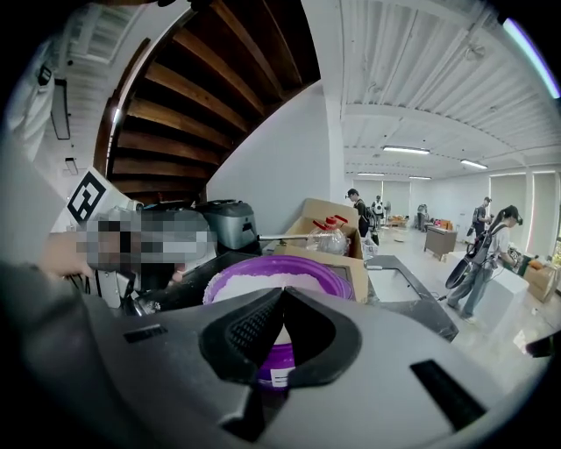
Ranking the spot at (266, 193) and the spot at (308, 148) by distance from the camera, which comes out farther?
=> It would be the spot at (266, 193).
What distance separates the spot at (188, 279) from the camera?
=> 0.39 metres from the camera.
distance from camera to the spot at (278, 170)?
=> About 1.42 metres from the camera.
